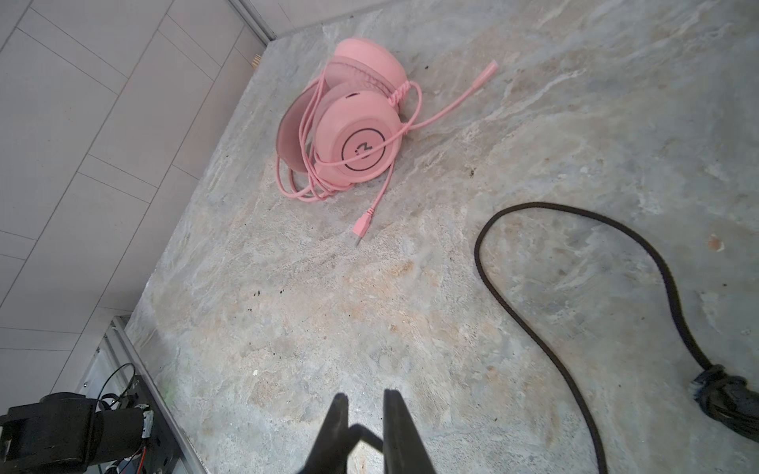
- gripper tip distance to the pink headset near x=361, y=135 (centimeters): 25.2
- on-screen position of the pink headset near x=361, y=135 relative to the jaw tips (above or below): above
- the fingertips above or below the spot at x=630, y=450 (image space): above
